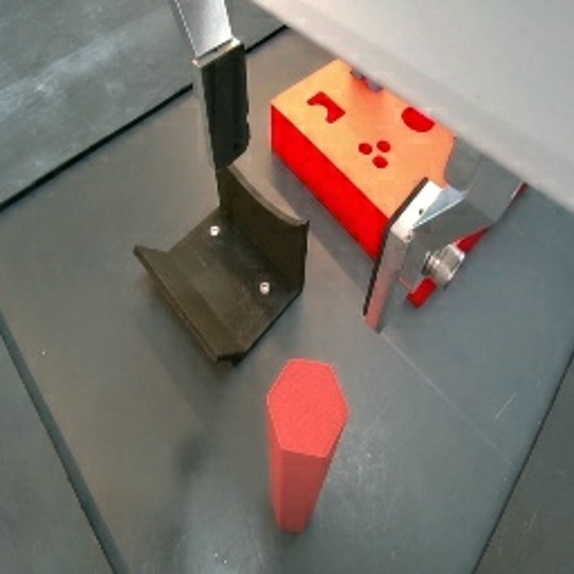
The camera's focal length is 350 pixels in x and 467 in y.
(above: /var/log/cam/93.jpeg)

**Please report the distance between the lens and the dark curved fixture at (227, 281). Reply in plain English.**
33.9cm from the camera.

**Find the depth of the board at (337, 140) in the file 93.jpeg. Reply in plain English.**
About 36.4cm.

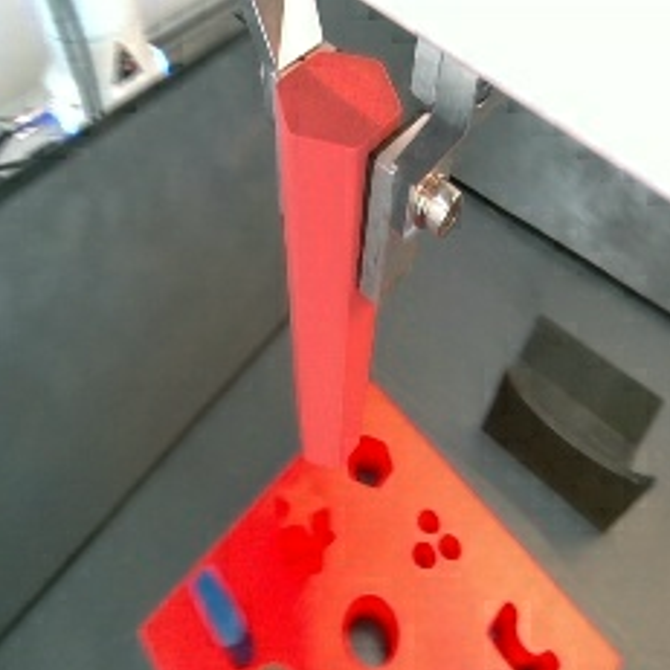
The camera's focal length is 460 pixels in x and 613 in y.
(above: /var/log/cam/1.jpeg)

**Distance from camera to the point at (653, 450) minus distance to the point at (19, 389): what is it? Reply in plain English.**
The gap is 9.2cm.

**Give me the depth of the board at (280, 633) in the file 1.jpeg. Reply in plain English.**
Roughly 31.0cm.

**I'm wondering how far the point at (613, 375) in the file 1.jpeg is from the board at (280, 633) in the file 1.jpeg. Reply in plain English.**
That's roughly 34.8cm.

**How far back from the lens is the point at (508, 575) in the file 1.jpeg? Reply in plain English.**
That's 33.2cm.

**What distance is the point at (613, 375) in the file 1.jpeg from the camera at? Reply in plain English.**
It's roughly 43.7cm from the lens.

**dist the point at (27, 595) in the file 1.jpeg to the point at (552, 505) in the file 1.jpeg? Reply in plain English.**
44.4cm or so.

